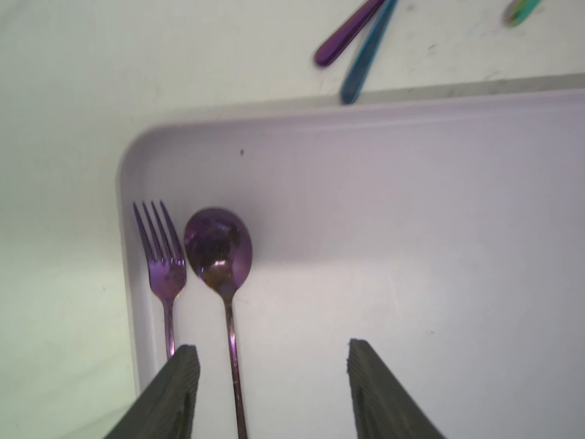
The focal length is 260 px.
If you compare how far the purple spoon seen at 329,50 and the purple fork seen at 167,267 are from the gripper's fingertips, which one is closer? purple fork
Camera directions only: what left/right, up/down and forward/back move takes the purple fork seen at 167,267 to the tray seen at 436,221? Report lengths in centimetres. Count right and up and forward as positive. [16.0, 2.5, 0.3]
